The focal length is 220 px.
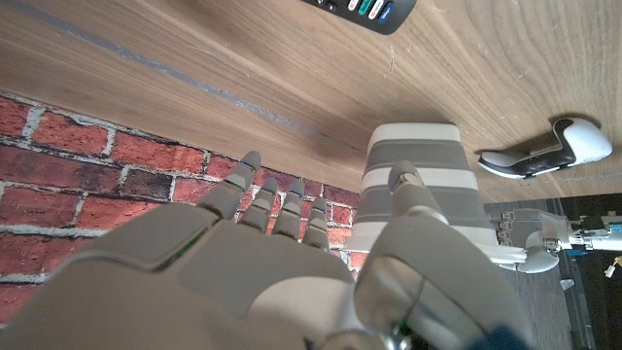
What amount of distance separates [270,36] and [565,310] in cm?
206.2

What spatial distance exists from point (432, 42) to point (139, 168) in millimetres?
576

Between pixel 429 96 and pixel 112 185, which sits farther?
pixel 112 185

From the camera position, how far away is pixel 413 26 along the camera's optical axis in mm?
211

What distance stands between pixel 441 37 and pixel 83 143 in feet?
2.059

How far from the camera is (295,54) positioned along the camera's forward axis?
9.90 inches

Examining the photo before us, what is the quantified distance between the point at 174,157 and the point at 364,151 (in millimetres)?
447

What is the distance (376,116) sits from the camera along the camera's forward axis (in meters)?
0.356

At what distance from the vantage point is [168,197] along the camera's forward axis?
0.492m

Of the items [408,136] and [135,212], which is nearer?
[408,136]

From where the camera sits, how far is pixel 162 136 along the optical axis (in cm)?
48.8

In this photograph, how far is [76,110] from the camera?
0.409m

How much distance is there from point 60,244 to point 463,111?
71.3 cm

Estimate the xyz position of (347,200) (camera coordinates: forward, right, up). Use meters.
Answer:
(0.818, 0.124, -0.064)

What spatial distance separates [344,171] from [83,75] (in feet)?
1.764

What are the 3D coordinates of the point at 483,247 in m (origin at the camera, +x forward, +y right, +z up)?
(0.258, 0.201, -0.072)

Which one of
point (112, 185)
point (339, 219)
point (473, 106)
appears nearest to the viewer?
point (473, 106)

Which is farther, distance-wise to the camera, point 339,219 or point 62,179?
point 339,219

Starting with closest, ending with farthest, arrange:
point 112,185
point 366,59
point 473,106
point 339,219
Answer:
1. point 366,59
2. point 473,106
3. point 112,185
4. point 339,219

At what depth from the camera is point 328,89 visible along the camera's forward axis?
0.996 ft

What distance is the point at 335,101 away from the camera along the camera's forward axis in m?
0.327

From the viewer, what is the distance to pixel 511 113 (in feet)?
1.062

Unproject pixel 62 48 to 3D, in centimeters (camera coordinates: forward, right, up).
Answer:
(26.8, -31.2, 15.4)
